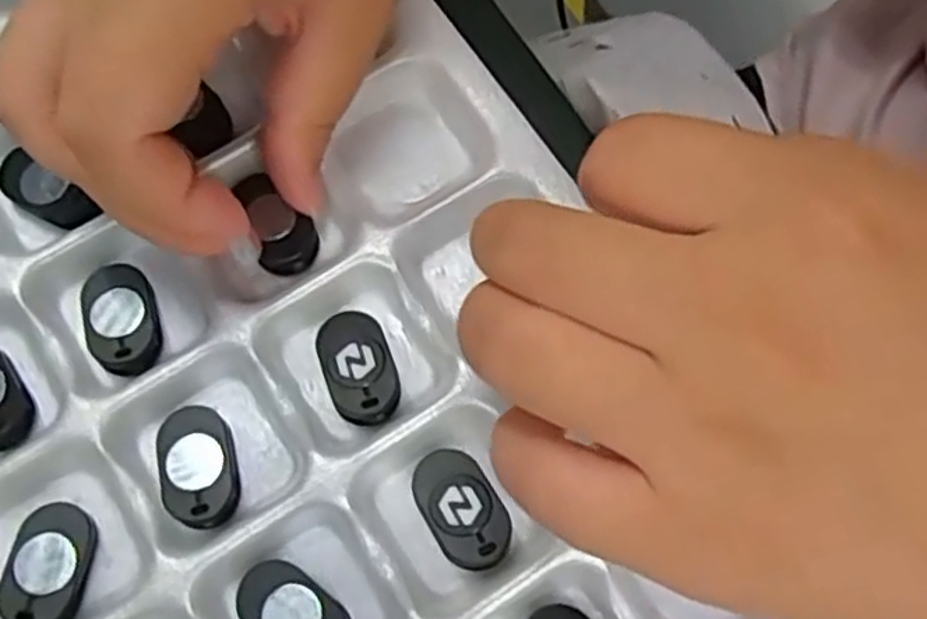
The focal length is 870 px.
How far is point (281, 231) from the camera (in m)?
0.228
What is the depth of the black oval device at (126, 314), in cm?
22.4
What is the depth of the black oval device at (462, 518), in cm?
21.0
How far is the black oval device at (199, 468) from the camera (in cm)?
21.1
